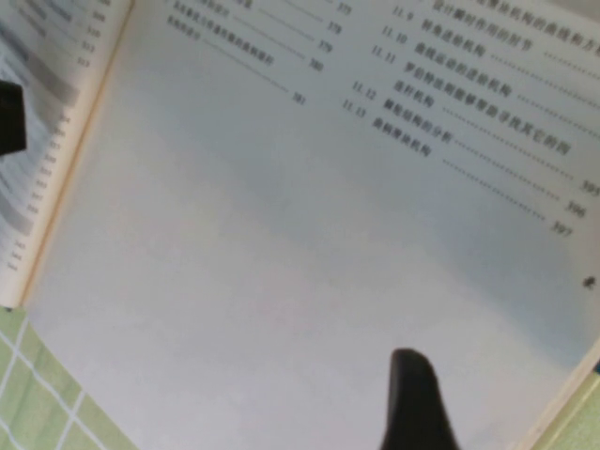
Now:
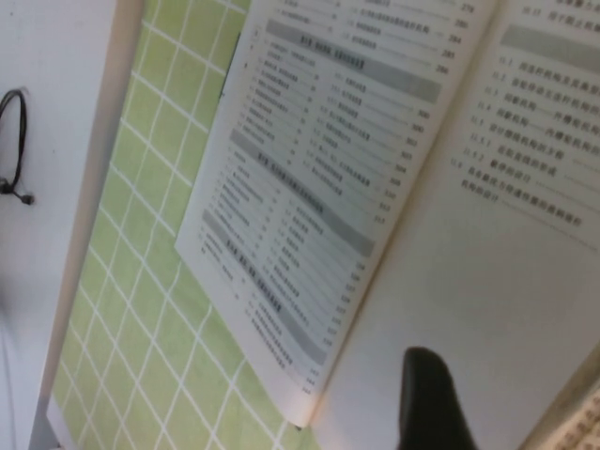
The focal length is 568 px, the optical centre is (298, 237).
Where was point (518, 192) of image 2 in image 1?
[220, 26]
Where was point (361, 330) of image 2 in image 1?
[73, 194]
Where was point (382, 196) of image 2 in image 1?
[85, 34]
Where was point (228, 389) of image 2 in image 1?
out of view
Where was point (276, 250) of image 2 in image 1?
out of view
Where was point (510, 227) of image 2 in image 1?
[212, 66]
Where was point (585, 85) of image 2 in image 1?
out of view
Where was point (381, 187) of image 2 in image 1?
[84, 23]
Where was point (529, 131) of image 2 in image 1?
out of view
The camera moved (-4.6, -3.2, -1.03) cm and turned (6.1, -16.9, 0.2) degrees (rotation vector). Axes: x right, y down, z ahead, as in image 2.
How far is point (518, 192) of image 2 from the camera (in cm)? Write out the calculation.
Match in image 1: (220, 26)
Lens distortion: small
Corrected for the turn = (220, 26) rotated by (-6.1, 16.9, -0.2) degrees = (388, 92)
Shift in x = 388 - 518 = -130 px
Pixels from centre = 388 - 298 = 90 px
Depth = (focal length × move right - pixels from centre × move ahead) / shift = (568 × (-4.6) - 90 × (-1.03)) / (-130) = (-2612.8 - (-92.7)) / (-130) = -2520.1 / (-130) = 19.4 cm
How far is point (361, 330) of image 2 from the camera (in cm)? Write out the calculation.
Match in image 1: (73, 194)
Lens distortion: small
Corrected for the turn = (73, 194) rotated by (-6.1, 16.9, -0.2) degrees = (252, 256)
Shift in x = 252 - 361 = -109 px
Pixels from centre = 252 - 298 = -46 px
Depth = (focal length × move right - pixels from centre × move ahead) / shift = (568 × (-4.6) - (-46) × (-1.03)) / (-109) = (-2612.8 - 47.38) / (-109) = -2660.18 / (-109) = 24.4 cm
